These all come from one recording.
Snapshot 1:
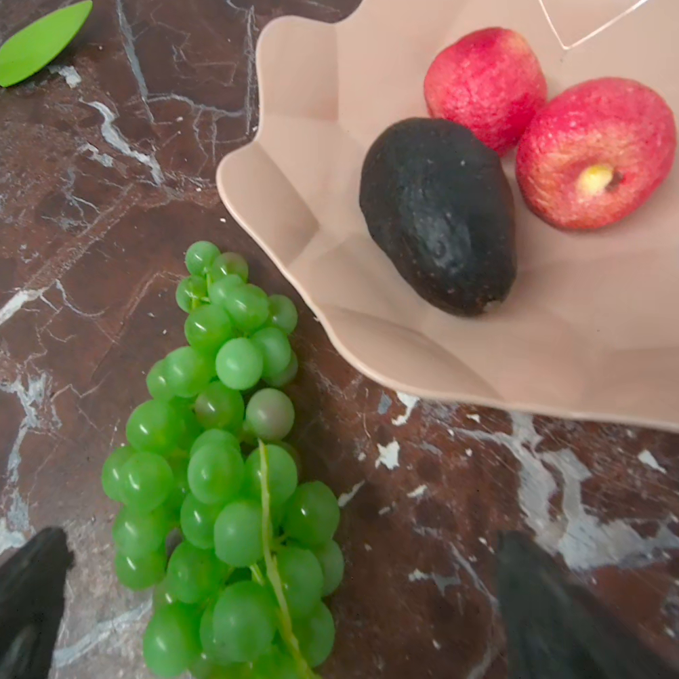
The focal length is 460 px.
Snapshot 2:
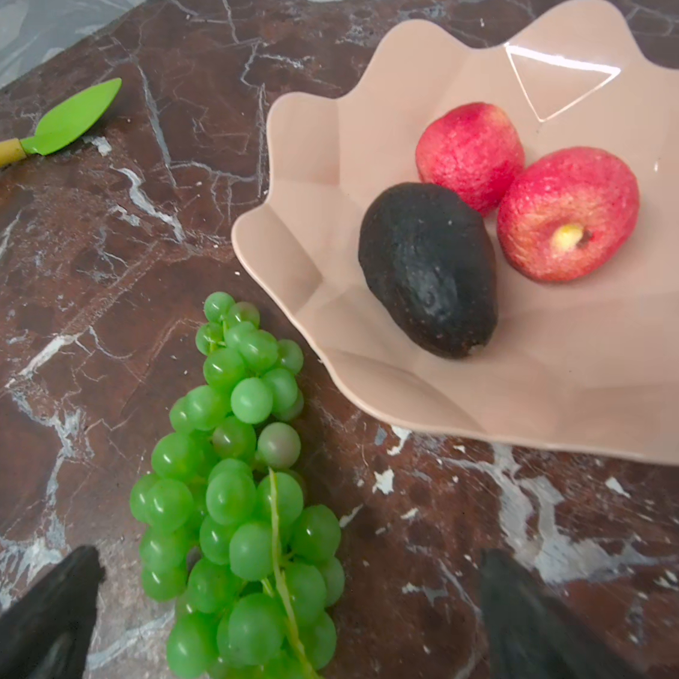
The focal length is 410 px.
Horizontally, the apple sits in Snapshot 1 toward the right.
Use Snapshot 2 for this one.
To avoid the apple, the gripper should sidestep left.
